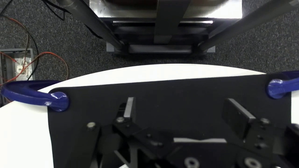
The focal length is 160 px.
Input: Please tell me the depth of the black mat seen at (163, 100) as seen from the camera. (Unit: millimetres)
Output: It's 245 millimetres away.
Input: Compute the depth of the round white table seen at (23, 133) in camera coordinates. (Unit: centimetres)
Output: 25.2 centimetres, roughly.
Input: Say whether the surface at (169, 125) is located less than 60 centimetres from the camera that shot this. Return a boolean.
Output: true
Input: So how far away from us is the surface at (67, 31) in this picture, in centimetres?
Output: About 98.6 centimetres from the camera.
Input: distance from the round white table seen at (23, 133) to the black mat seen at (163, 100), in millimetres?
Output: Roughly 226 millimetres.
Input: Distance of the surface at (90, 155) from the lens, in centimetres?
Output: Roughly 8.1 centimetres from the viewpoint.
